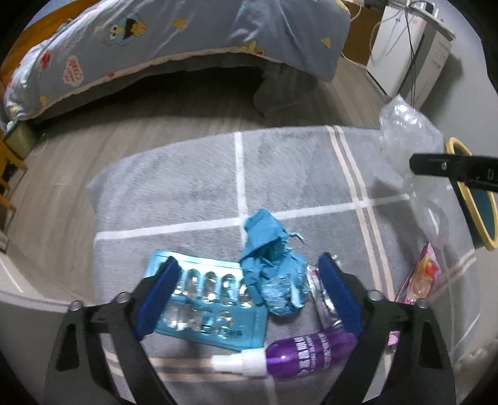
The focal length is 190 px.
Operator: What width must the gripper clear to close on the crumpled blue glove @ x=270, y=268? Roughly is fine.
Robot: Looks like 0.04 m.
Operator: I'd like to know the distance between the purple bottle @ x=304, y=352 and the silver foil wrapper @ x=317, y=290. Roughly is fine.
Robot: Around 0.06 m.
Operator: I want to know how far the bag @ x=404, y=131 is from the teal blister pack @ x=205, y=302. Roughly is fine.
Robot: It's about 0.21 m.
